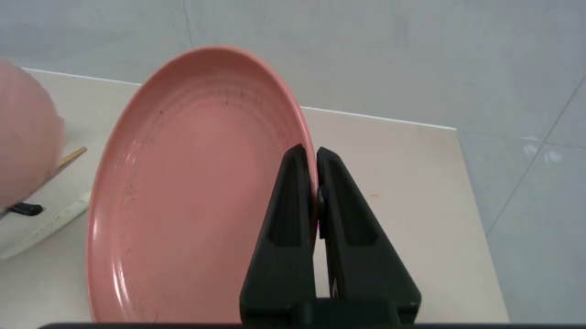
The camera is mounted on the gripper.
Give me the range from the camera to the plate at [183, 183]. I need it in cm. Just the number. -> 17
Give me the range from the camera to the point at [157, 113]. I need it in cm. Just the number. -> 17
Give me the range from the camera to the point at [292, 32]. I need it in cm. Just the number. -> 61
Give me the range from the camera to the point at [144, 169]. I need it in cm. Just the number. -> 18
